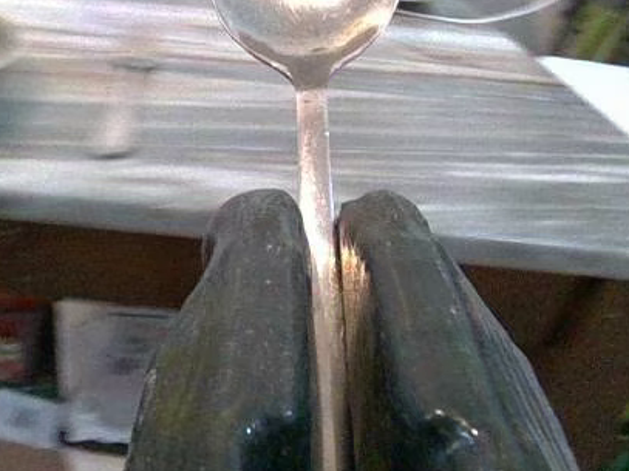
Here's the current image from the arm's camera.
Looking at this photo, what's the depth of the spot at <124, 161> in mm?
300 millimetres.
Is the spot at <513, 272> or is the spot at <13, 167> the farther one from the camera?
The spot at <513, 272>.
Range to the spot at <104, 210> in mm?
272 millimetres.
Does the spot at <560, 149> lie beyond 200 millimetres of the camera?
Yes.
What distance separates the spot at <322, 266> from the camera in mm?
96 millimetres.
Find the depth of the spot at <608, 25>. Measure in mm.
834 millimetres.
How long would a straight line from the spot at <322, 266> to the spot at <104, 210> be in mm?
200 millimetres.
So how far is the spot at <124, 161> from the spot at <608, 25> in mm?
754 millimetres.
